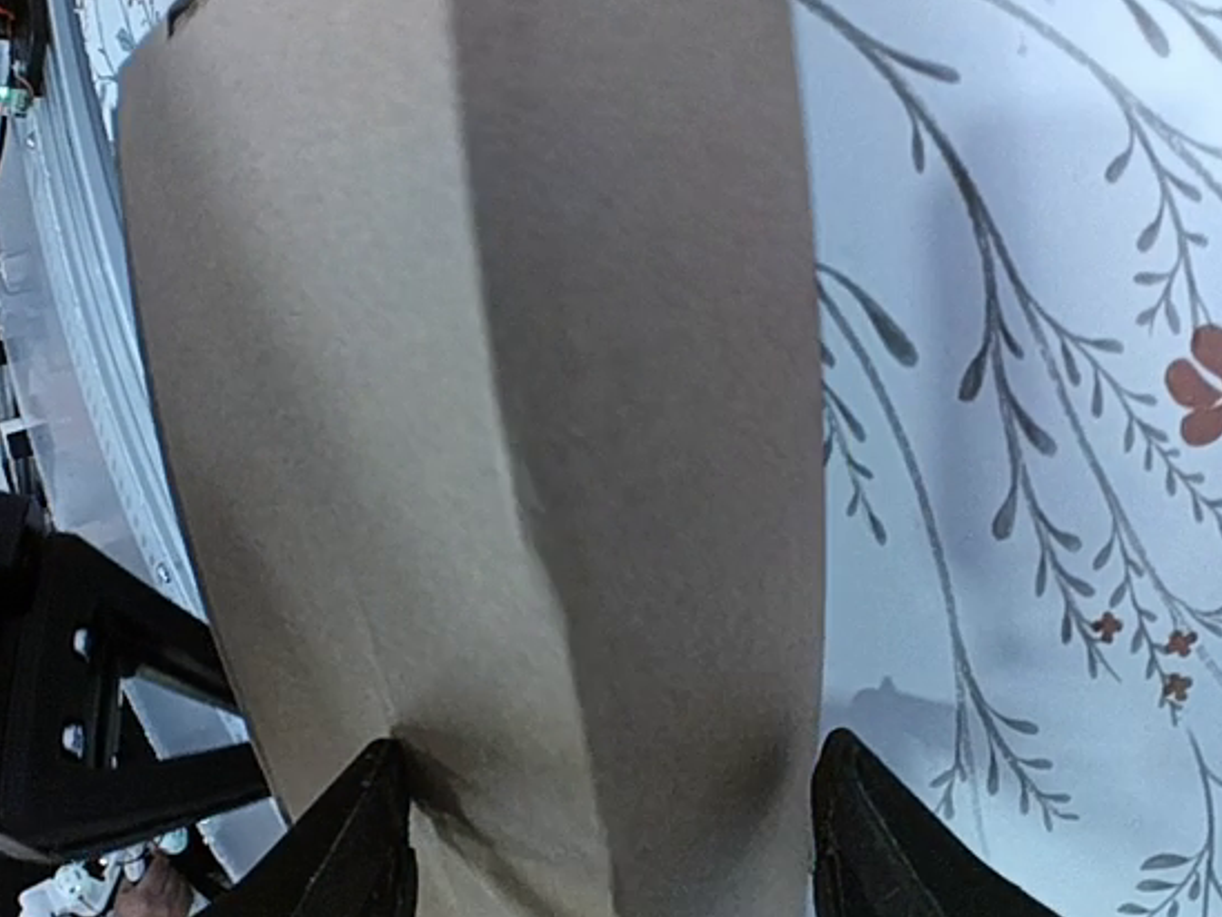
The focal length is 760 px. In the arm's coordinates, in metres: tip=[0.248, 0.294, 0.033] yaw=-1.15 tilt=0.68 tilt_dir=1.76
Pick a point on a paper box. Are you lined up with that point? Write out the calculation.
Paper box: at (461, 159)
Spot straight below the gripper: (611, 775)
Offset right in the image ≈ 0.004 m
Offset up in the image ≈ 0.078 m
Image right, in the arm's axes = (cos(yaw), sin(yaw)) = (cos(-1.15), sin(-1.15)) = (0.408, -0.913)
Image up, in the arm's axes = (-sin(yaw), cos(yaw)) = (0.913, 0.408)
Move = offset right × image right + offset up × image up = 0.004 × (0.408, -0.913) + 0.078 × (0.913, 0.408) = (0.073, 0.028) m
Goal = tip + move = (0.248, 0.294) + (0.073, 0.028) = (0.321, 0.322) m
Length of the move = √(0.073² + 0.028²) = 0.078 m
Lined up (within 0.02 m)? 0.078 ≥ 0.02, so no
